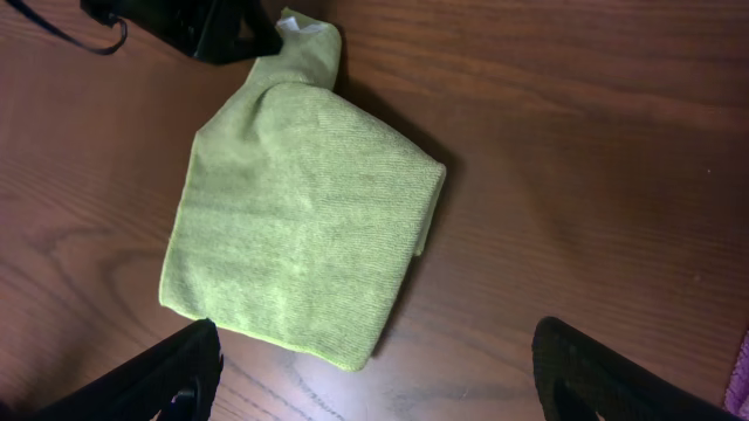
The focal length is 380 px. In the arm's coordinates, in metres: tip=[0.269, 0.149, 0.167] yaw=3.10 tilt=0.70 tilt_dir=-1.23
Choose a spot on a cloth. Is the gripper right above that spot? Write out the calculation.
Cloth: pixel (306, 211)
Where the gripper would land: (450, 312)
Gap right in the image ≈ -0.104 m
Gap up in the image ≈ 0.074 m
Image right, in the arm's axes = (cos(yaw), sin(yaw)) = (cos(3.10), sin(3.10)) = (-0.999, 0.042)
Image up, in the arm's axes = (-sin(yaw), cos(yaw)) = (-0.042, -0.999)
Move = gap right · image right + gap up · image up = -0.104 · (-0.999, 0.042) + 0.074 · (-0.042, -0.999) = (0.101, -0.078) m
New position = tip + move = (0.269, 0.149) + (0.101, -0.078) = (0.370, 0.071) m
Length of the move = √(0.101² + (-0.078)²) = 0.128 m
Lined up (within 0.02 m)? 0.128 ≥ 0.02, so no
